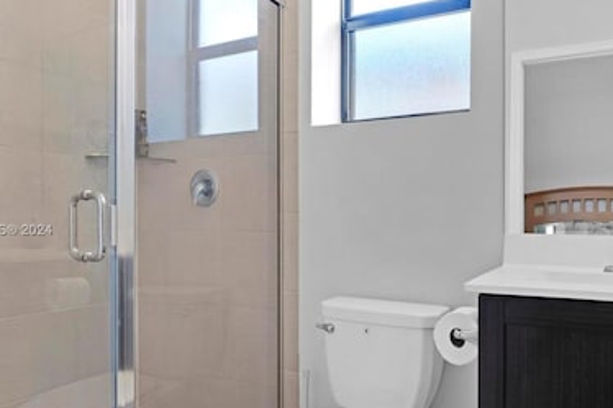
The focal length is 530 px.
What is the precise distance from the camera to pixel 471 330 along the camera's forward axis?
4.77 ft

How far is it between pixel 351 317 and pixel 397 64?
1.05 m

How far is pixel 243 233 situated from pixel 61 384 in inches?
30.5

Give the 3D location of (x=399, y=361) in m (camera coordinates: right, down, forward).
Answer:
(0.30, 0.50, 1.63)

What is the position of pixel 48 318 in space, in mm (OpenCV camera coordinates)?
(-744, 338, 1627)

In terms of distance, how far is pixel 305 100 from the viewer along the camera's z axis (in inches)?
83.7

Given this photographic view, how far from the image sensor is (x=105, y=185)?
1596mm

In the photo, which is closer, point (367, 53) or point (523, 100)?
point (523, 100)

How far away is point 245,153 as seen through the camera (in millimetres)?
2079

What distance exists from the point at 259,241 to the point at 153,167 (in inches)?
21.8

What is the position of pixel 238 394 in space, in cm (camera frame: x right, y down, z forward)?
(-25, 73, 203)

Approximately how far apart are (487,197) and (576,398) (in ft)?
2.53

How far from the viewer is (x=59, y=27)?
5.46 ft

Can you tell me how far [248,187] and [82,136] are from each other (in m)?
0.64

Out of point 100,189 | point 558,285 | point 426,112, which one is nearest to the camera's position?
point 558,285

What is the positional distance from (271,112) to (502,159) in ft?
3.12

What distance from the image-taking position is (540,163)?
5.31 ft

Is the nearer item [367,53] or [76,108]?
[76,108]

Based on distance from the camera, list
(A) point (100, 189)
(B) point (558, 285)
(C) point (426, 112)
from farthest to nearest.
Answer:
1. (C) point (426, 112)
2. (A) point (100, 189)
3. (B) point (558, 285)

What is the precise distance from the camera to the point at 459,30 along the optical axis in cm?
199

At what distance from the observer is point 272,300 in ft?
7.05

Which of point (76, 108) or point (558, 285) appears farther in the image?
point (76, 108)

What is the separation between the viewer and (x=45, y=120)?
5.39ft
